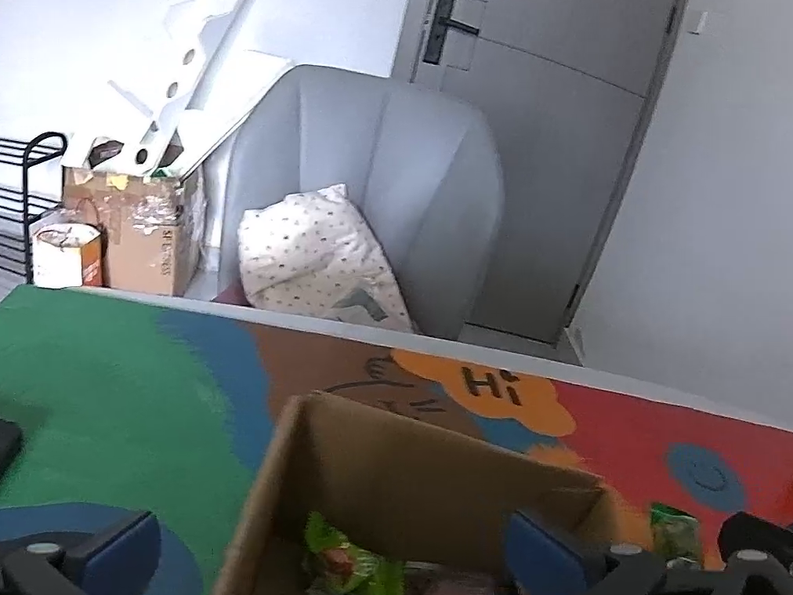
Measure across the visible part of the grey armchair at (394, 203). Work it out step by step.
Actual size ~ 45.6 cm
Edges: (230, 165), (498, 227)
Apparent size = sqrt((498 - 230)**2 + (227 - 165)**2) = 275 px
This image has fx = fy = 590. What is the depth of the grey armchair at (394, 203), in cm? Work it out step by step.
Depth = focal length * actual size / apparent size = 590 * 45.6 / 275 = 97.8 cm
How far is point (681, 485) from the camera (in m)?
0.428
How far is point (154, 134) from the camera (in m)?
1.637
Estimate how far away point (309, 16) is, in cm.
155.1
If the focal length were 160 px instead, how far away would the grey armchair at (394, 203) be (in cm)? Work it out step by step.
Depth = focal length * actual size / apparent size = 160 * 45.6 / 275 = 26.5 cm
